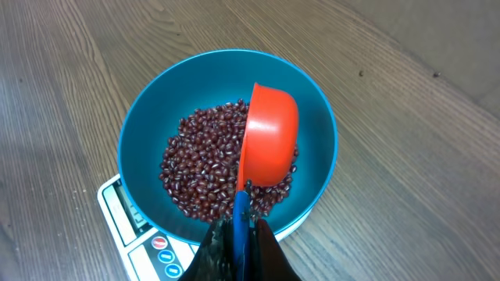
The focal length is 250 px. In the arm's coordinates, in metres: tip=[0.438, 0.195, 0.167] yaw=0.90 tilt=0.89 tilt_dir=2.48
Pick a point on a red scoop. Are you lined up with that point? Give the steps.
Red scoop: at (269, 133)
Spot straight below the gripper: (247, 232)
Error right in the picture: about 0.011 m
Error up in the picture: about 0.049 m
Picture right, in the arm's axes = (cos(yaw), sin(yaw)) = (cos(0.90), sin(0.90)) = (0.622, 0.783)
Picture up, in the arm's axes = (-sin(yaw), cos(yaw)) = (-0.783, 0.622)
Move = error right * picture right + error up * picture up = 0.011 * (0.622, 0.783) + 0.049 * (-0.783, 0.622) = (-0.032, 0.039) m
New position = tip + move = (0.438, 0.195) + (-0.032, 0.039) = (0.406, 0.234) m
Length of the move = sqrt((-0.032)^2 + 0.039^2) = 0.050 m
Lined up (within 0.02 m)? 0.050 >= 0.02, so no
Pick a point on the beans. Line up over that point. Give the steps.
Beans: at (195, 168)
Spot straight below the gripper: (247, 232)
Error right in the picture: about -0.048 m
Error up in the picture: about 0.067 m
Picture right, in the arm's axes = (cos(yaw), sin(yaw)) = (cos(0.90), sin(0.90)) = (0.622, 0.783)
Picture up, in the arm's axes = (-sin(yaw), cos(yaw)) = (-0.783, 0.622)
Move = error right * picture right + error up * picture up = -0.048 * (0.622, 0.783) + 0.067 * (-0.783, 0.622) = (-0.082, 0.004) m
New position = tip + move = (0.438, 0.195) + (-0.082, 0.004) = (0.356, 0.199) m
Length of the move = sqrt((-0.082)^2 + 0.004^2) = 0.082 m
Already lined up (within 0.02 m)? 0.082 >= 0.02, so no
